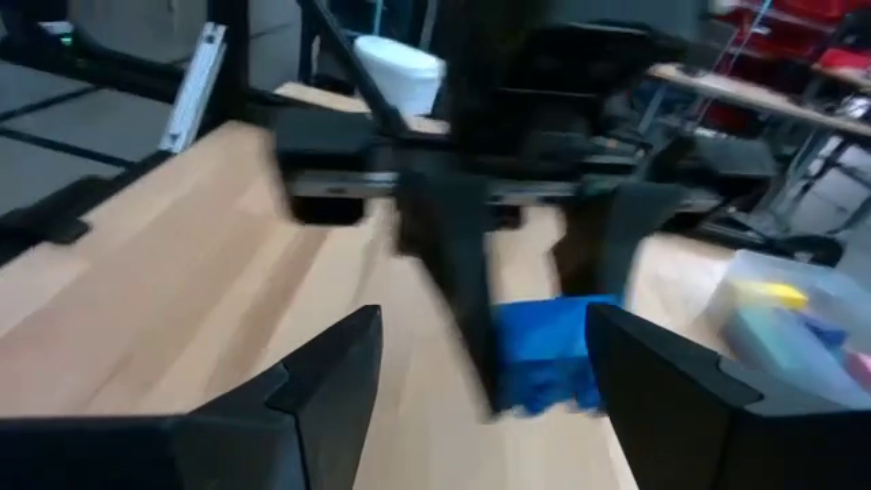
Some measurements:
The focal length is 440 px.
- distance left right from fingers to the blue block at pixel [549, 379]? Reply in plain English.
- Looks like 1.9 centimeters to the right.
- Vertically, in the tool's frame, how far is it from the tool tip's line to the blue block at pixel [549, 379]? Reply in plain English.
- Offset is 1.9 centimeters down.
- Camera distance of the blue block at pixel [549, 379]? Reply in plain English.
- I'd say 11.9 centimeters.
